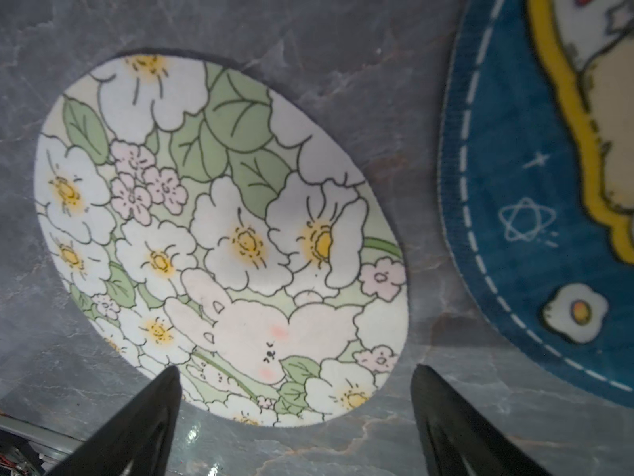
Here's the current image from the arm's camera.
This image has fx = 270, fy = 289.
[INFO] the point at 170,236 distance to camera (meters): 0.107
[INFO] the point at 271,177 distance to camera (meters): 0.089
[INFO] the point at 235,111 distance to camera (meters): 0.082
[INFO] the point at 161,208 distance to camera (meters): 0.103
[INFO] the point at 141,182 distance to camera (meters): 0.099
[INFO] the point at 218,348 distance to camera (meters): 0.133
